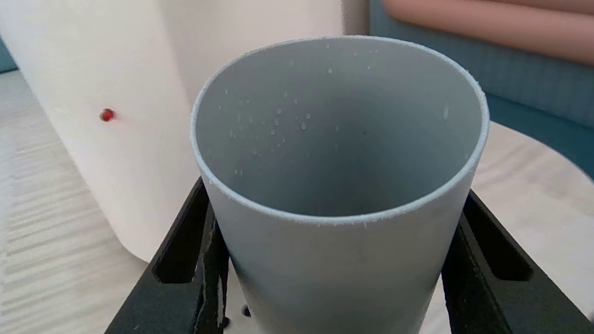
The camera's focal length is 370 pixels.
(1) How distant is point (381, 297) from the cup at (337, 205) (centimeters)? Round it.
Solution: My estimate is 7 centimeters.
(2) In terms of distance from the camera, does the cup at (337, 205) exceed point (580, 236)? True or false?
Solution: false
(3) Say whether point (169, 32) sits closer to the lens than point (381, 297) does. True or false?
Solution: false
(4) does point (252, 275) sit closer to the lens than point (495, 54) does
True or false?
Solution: true
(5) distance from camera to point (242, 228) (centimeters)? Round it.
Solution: Somewhere near 7 centimeters.
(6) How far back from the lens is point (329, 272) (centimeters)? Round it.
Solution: It's 7 centimeters away.
